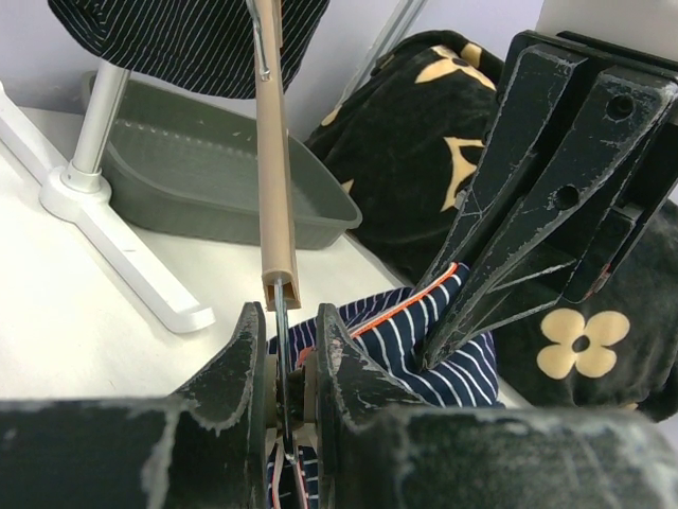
[request] For my depth test, please say which of the surface at (10, 76) and the surface at (483, 102) is the farther object. Answer in a sentence.
[reply] The surface at (483, 102) is more distant.
[request] Which object, the surface at (493, 239) or the surface at (246, 386), has more distance to the camera? Answer in a sentence.
[reply] It would be the surface at (493, 239).
[request] Work out how far the surface at (309, 122) is from the camera's viewpoint. Answer in a sentence.
[reply] It's 90.2 centimeters away.
[request] Taking depth into account, what's the distance between the surface at (309, 122) and the surface at (483, 102)? Answer in a sentence.
[reply] They're about 36.2 centimeters apart.
